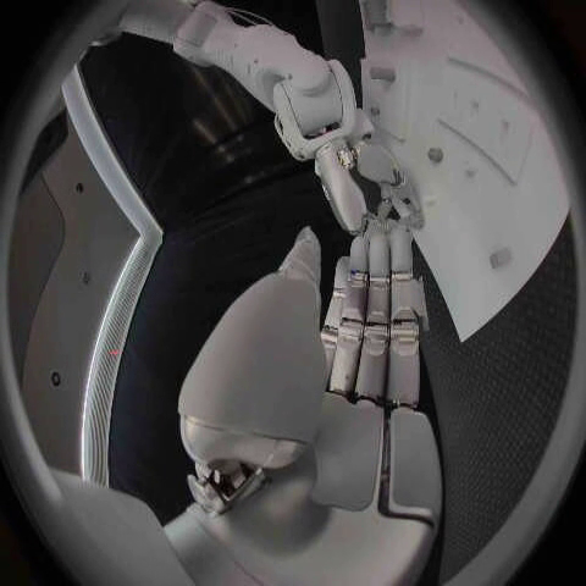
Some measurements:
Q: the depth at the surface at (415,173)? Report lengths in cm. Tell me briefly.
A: Somewhere near 18.3 cm.
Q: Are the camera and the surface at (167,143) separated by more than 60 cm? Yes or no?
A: yes
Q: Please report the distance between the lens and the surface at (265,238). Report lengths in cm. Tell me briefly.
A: Roughly 106.3 cm.
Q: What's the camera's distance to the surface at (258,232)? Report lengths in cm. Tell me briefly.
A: Close to 110.6 cm.
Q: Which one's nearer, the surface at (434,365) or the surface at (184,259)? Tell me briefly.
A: Going with the surface at (434,365).
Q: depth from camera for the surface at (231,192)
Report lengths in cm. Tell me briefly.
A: Roughly 134.2 cm.
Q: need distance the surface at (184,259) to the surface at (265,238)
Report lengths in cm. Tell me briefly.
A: Approximately 77.7 cm.
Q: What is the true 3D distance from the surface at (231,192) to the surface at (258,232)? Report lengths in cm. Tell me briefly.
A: Approximately 56.7 cm.
